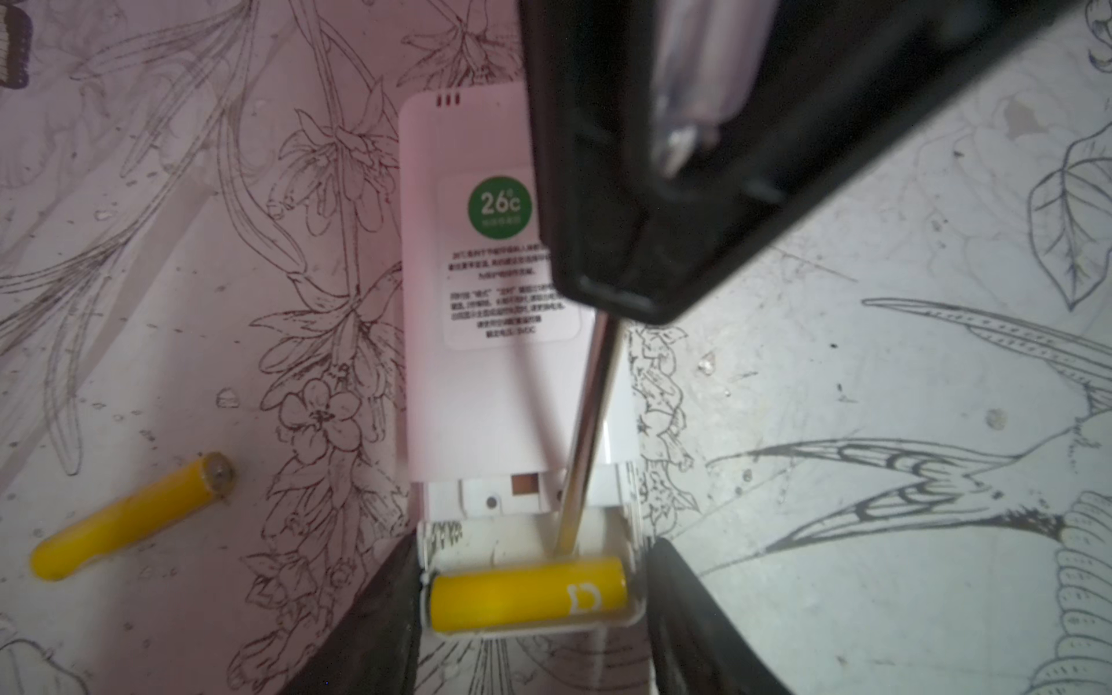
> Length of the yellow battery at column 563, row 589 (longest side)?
43 millimeters
